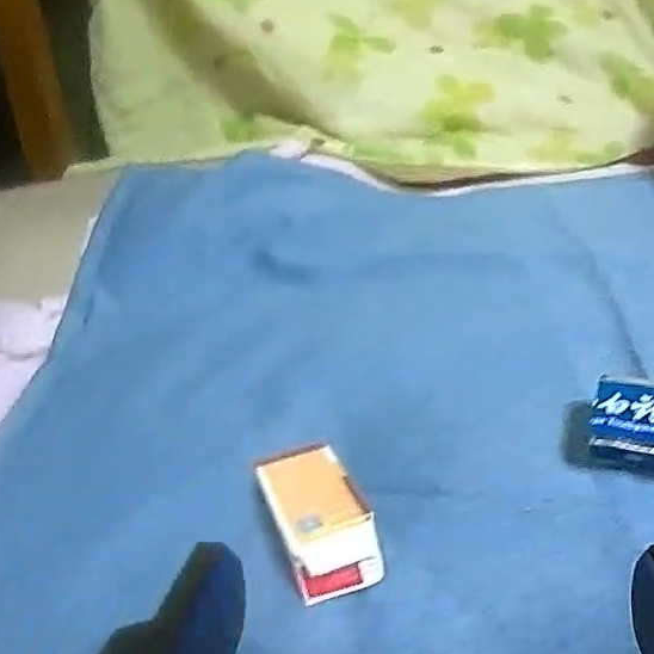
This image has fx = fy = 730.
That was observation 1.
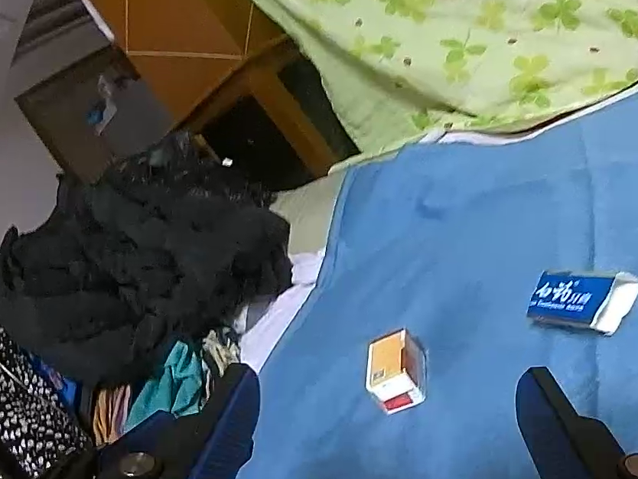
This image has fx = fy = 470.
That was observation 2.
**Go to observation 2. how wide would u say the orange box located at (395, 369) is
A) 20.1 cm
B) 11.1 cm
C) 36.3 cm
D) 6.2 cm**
D)

